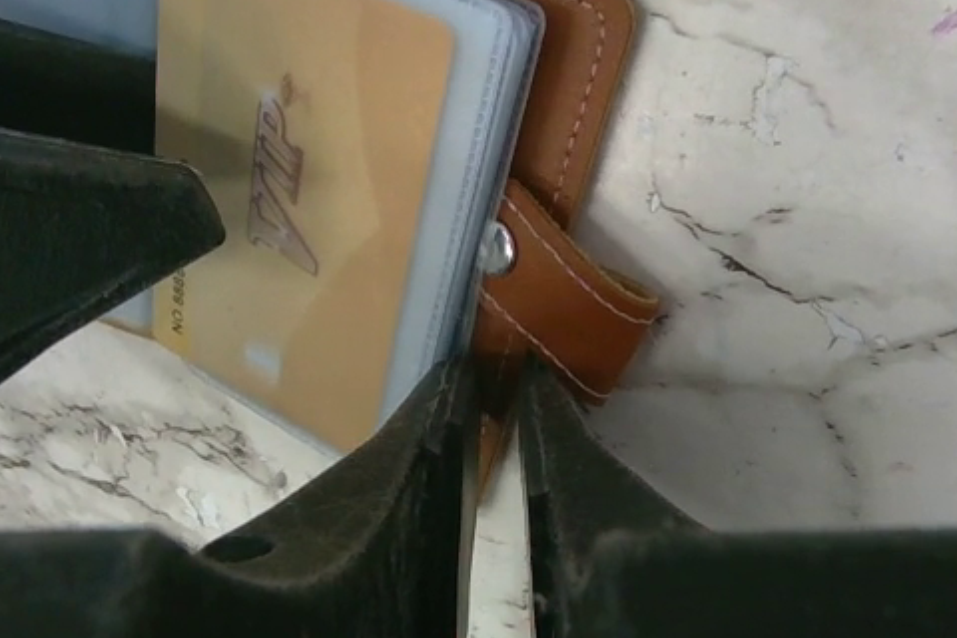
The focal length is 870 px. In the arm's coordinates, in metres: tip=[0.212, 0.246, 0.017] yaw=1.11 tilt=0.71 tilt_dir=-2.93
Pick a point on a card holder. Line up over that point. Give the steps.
Card holder: at (543, 316)
Where the gripper would land: (512, 367)
Gap right in the picture ≈ 0.009 m
Gap up in the picture ≈ 0.015 m
Picture right, in the arm's axes = (cos(yaw), sin(yaw)) = (cos(1.11), sin(1.11)) = (0.445, 0.896)
Picture up, in the arm's axes = (-sin(yaw), cos(yaw)) = (-0.896, 0.445)
Move = gap right × picture right + gap up × picture up = 0.009 × (0.445, 0.896) + 0.015 × (-0.896, 0.445) = (-0.009, 0.015) m
New position = tip + move = (0.212, 0.246) + (-0.009, 0.015) = (0.203, 0.261) m
Length of the move = √((-0.009)² + 0.015²) = 0.017 m
Lined up before moving (within 0.02 m)? 0.017 < 0.02, so yes
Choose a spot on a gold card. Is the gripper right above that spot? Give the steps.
Gold card: at (302, 64)
Where the gripper would land: (512, 367)
Gap right in the picture ≈ -0.027 m
Gap up in the picture ≈ 0.054 m
Picture right, in the arm's axes = (cos(yaw), sin(yaw)) = (cos(1.11), sin(1.11)) = (0.445, 0.896)
Picture up, in the arm's axes = (-sin(yaw), cos(yaw)) = (-0.896, 0.445)
Move = gap right × picture right + gap up × picture up = -0.027 × (0.445, 0.896) + 0.054 × (-0.896, 0.445) = (-0.060, 0.000) m
New position = tip + move = (0.212, 0.246) + (-0.060, 0.000) = (0.152, 0.246) m
Length of the move = √((-0.060)² + 0.000²) = 0.060 m
Lined up (within 0.02 m)? 0.060 ≥ 0.02, so no
